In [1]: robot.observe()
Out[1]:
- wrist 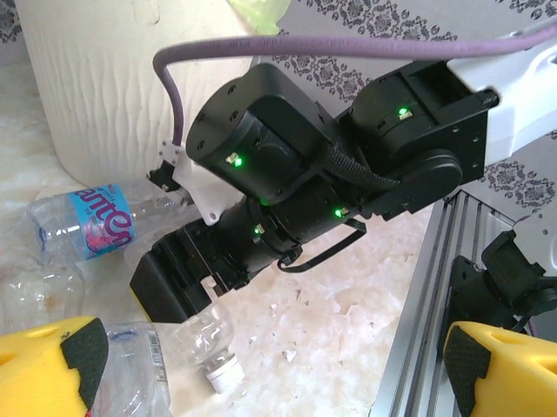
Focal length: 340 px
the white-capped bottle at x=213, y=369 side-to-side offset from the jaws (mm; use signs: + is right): -57
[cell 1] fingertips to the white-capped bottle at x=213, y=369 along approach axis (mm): 150
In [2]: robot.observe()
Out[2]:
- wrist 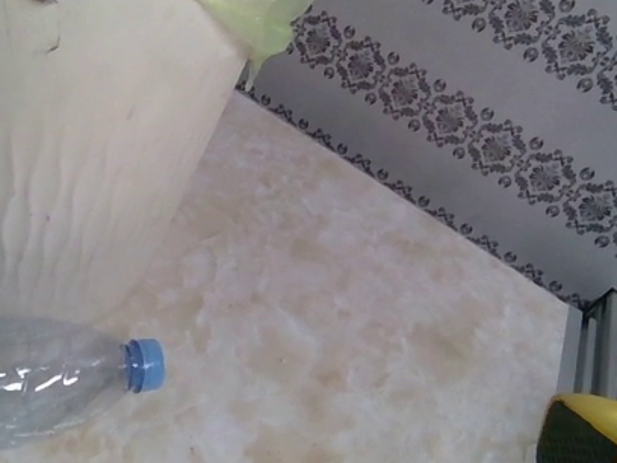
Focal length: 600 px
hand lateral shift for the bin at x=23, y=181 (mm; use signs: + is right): -104
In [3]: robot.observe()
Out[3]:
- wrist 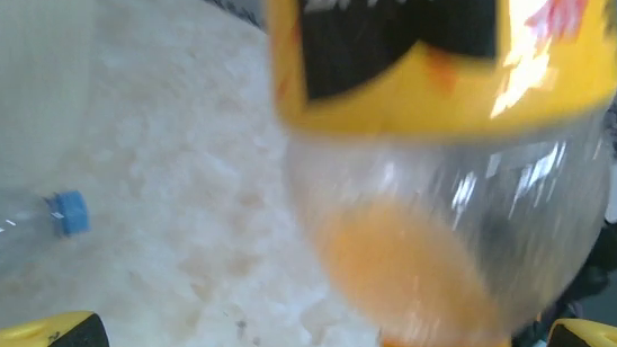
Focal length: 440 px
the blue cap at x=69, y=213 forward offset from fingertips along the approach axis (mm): 194
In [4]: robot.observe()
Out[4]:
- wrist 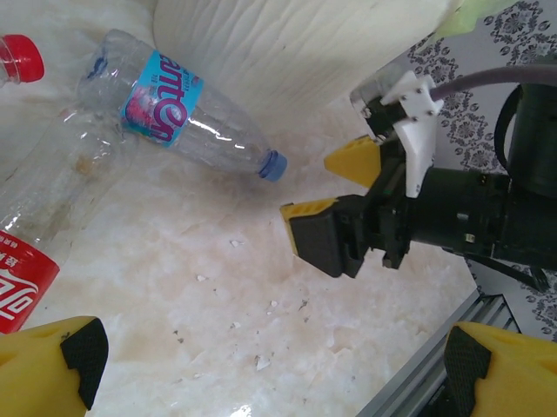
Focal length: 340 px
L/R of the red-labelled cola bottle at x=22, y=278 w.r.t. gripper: left
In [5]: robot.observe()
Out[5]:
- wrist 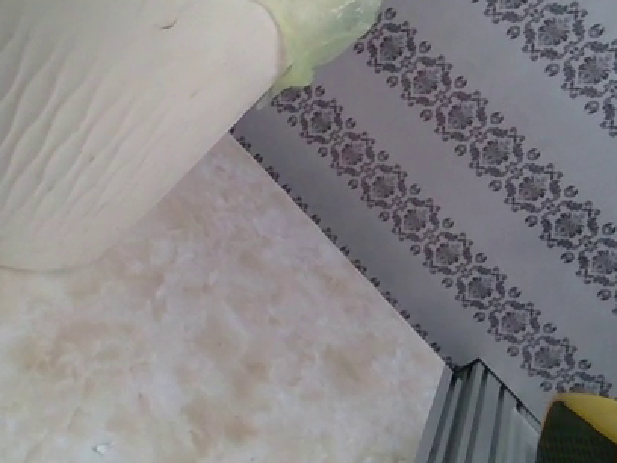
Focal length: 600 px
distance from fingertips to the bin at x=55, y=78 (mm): 263
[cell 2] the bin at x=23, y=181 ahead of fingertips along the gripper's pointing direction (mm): 185
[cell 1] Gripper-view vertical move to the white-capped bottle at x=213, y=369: down
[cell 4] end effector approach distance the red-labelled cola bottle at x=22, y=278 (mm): 82
